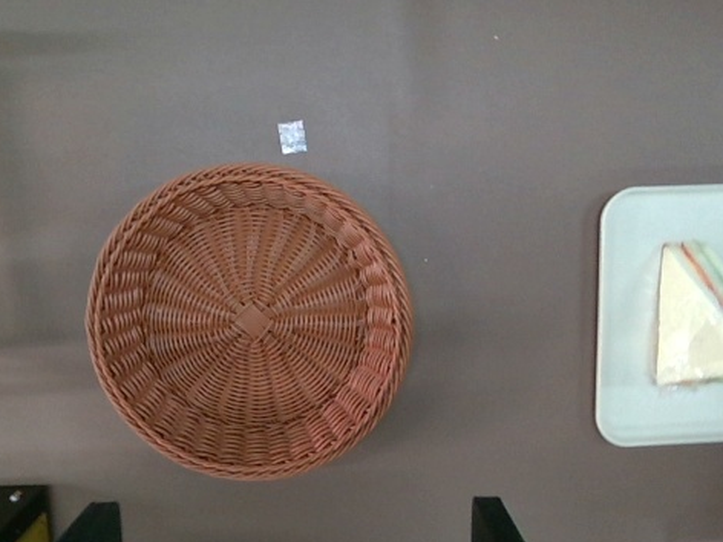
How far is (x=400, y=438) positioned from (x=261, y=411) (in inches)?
5.79

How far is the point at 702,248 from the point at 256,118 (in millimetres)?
461

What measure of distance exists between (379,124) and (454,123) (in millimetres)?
73

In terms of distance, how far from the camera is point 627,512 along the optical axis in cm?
63.8

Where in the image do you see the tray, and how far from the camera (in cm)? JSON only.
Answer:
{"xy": [700, 412], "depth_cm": 62.7}

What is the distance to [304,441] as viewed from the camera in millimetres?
568

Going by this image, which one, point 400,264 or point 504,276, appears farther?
point 504,276

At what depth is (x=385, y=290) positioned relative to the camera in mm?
547

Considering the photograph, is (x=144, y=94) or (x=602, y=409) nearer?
(x=144, y=94)

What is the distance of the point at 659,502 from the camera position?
0.640m

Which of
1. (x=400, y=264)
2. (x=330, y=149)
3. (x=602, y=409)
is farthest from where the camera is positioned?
(x=602, y=409)

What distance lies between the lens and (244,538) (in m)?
0.614

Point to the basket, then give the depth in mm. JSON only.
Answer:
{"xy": [248, 320], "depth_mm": 576}

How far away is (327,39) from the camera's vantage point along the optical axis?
57.0 cm

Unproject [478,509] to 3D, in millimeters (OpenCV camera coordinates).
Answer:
(28, 57, 140)

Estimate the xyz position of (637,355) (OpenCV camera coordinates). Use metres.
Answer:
(0.283, 0.088, 0.617)

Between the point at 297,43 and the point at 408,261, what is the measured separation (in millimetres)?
234

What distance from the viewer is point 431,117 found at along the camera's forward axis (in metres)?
0.584

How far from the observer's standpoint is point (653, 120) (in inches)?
23.53
